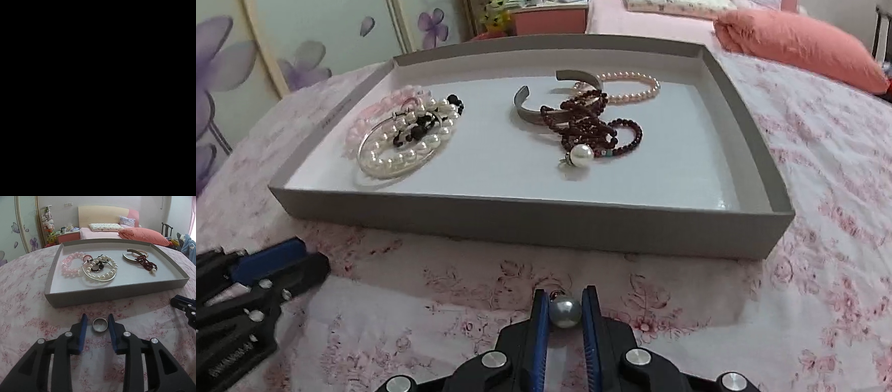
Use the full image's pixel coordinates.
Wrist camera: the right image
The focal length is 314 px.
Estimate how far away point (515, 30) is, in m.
1.74
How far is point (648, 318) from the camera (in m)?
0.12
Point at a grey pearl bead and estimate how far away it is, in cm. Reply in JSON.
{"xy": [565, 312], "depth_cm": 11.7}
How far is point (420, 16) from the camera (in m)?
1.33
